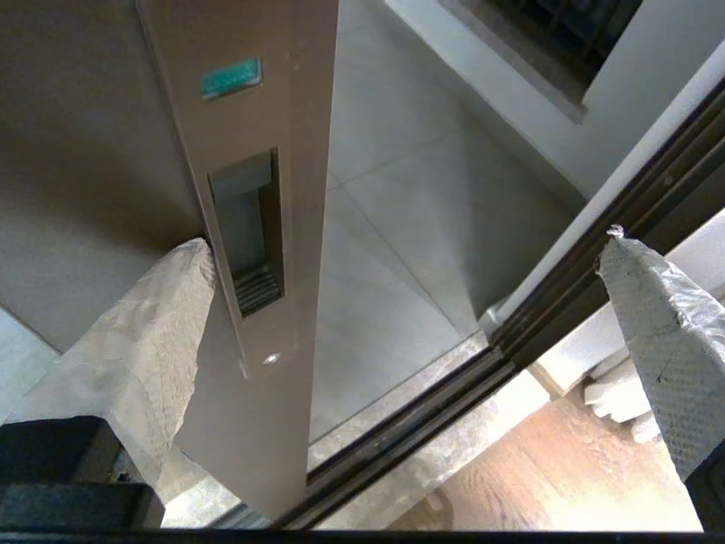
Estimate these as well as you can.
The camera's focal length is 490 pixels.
What's the camera depth reading for the point at (518, 227)?
A) 23 inches
B) 37 inches
C) 59 inches
D) 14 inches
C) 59 inches
How far into the scene is the dark floor track at (456, 393), counting from the camera?
A) 14 inches
B) 47 inches
C) 26 inches
D) 86 inches
B) 47 inches
From this vantage point, how far off is the point at (500, 458)?
A) 45 inches
B) 23 inches
C) 171 inches
D) 87 inches
A) 45 inches
Estimate the camera's range to the point at (389, 35).
A) 71 inches
B) 33 inches
C) 15 inches
A) 71 inches
I want to know how far the point at (593, 415) is from the camera.
A) 26 inches
B) 48 inches
B) 48 inches
So how far away from us is the point at (366, 457) in this picture?
A) 42 inches
B) 77 inches
A) 42 inches
Which is at a greater distance from the camera, the point at (590, 471) or the point at (593, 230)?
A) the point at (590, 471)
B) the point at (593, 230)
A) the point at (590, 471)
What's the straight distance from the point at (593, 230) over to the point at (518, 227)?
A) 27 inches
B) 18 inches
A) 27 inches
